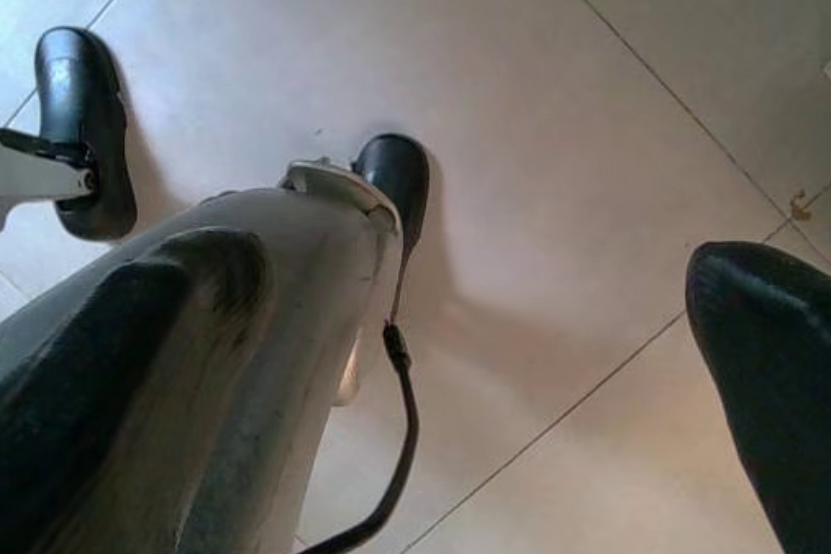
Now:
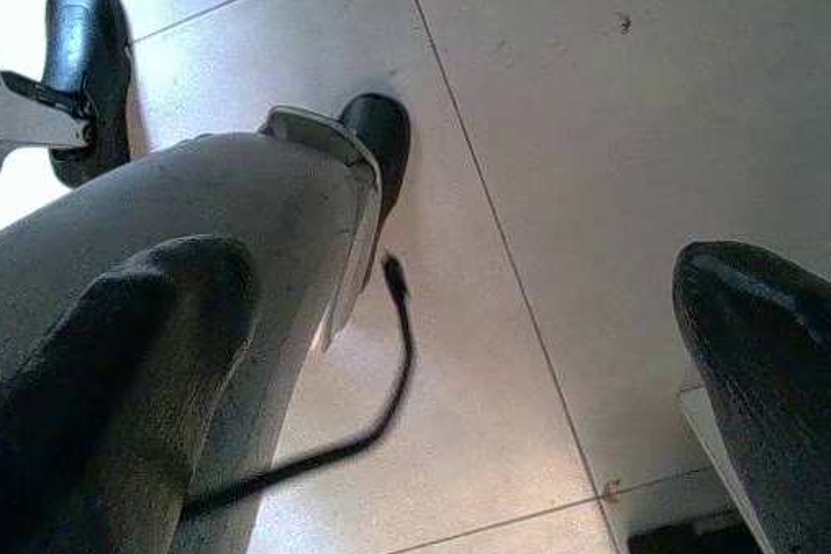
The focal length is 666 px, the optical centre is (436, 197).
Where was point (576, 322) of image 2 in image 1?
[683, 39]
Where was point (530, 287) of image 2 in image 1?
[621, 25]
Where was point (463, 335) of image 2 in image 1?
[576, 108]
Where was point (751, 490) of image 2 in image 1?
on the gripper
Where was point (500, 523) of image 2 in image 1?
hidden
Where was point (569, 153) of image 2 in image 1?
out of view
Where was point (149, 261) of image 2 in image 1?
on the gripper
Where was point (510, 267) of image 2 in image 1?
[592, 14]
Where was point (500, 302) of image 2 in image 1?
[598, 55]
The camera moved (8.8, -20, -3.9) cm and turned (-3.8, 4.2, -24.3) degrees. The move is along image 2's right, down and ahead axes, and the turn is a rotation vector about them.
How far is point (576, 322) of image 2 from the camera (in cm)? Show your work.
Match in image 1: (683, 39)
Lens distortion: small
Without the rotation = (683, 39) rotated by (3.8, -4.2, 24.3) degrees = (684, 103)
Shift in y = 103 − 322 = -219 px
Pixels from centre = 103 − 197 = -94 px
Depth = (focal length × move down − pixels from centre × move ahead) ÷ shift = (666 × (-20) − (-94) × (-3.9)) ÷ (-219) = (-13320 − 366.6) ÷ (-219) = -13686.6 ÷ (-219) = 62.5 cm
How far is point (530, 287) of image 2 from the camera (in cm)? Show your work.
Match in image 1: (621, 25)
Lens distortion: small
Without the rotation = (621, 25) rotated by (3.8, -4.2, 24.3) degrees = (636, 64)
Shift in y = 64 − 287 = -223 px
Pixels from centre = 64 − 197 = -133 px
Depth = (focal length × move down − pixels from centre × move ahead) ÷ shift = (666 × (-20) − (-133) × (-3.9)) ÷ (-223) = (-13320 − 518.7) ÷ (-223) = -13838.7 ÷ (-223) = 62.1 cm
